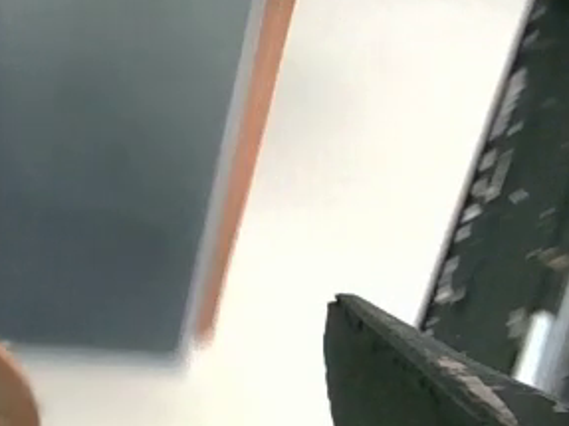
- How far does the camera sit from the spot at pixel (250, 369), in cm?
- 44.1 cm.
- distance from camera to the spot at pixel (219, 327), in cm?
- Depth: 44.5 cm.
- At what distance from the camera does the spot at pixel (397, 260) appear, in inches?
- About 18.8 in from the camera.
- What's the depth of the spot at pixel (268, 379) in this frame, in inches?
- I'd estimate 17.4 in.
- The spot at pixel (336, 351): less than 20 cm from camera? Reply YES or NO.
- YES
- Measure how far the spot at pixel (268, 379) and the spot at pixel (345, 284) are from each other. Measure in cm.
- Somewhere around 6.6 cm.
